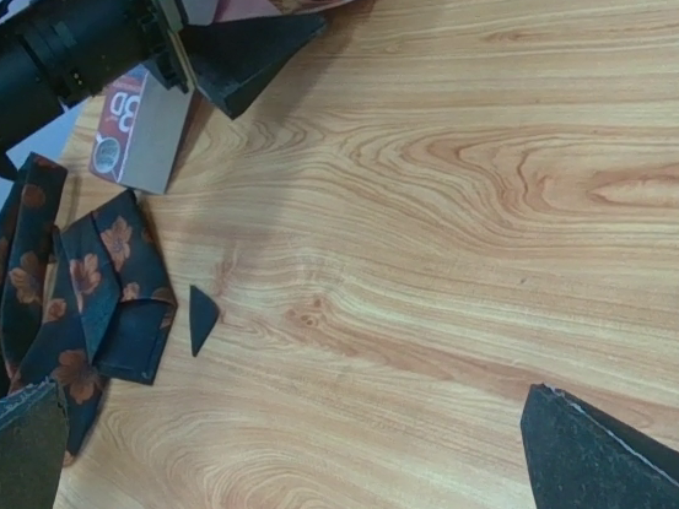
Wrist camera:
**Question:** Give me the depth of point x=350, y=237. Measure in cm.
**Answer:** 44.2 centimetres.

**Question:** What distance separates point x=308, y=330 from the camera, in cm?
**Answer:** 43.2 centimetres.

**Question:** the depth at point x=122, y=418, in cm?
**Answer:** 50.9 centimetres.

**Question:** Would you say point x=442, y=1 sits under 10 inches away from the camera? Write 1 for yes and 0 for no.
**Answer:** 0

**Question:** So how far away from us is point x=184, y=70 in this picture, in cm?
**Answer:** 44.4 centimetres.

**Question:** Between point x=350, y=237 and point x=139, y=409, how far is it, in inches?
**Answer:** 7.3 inches.

